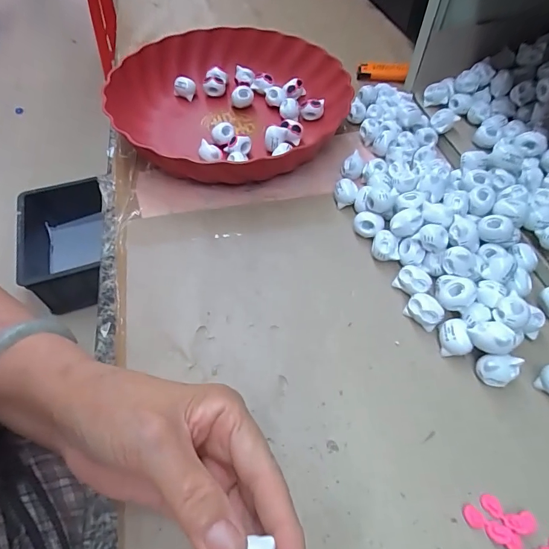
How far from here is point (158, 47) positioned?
44.7cm

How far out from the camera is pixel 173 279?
12.12 inches

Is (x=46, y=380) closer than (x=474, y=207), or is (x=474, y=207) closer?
(x=46, y=380)

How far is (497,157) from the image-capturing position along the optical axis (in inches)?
13.25

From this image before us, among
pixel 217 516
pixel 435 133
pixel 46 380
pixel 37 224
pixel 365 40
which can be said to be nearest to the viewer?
pixel 217 516

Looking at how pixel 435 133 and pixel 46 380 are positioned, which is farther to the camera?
pixel 435 133

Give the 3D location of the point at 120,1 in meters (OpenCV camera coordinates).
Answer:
(-0.286, -0.509, 0.711)

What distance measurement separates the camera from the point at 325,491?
220 mm

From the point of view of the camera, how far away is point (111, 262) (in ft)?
1.06

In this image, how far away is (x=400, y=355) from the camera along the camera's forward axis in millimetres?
274

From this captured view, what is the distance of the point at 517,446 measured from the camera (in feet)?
0.79

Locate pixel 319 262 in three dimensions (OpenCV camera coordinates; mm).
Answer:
(38, -10, 320)

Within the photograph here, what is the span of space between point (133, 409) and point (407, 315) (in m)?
0.21

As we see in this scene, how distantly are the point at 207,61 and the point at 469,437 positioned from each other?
46.9cm

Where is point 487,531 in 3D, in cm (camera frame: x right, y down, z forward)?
(11.6, 14.0, 20.8)

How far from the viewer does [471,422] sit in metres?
0.25

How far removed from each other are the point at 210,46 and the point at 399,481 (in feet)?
1.58

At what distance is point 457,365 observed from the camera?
0.27 metres

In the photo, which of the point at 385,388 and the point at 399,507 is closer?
the point at 399,507

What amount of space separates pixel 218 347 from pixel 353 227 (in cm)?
15.6

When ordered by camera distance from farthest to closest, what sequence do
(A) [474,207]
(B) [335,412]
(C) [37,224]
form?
(C) [37,224], (A) [474,207], (B) [335,412]

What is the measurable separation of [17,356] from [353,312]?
219 mm

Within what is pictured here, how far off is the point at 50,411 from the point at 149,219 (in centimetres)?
19.8
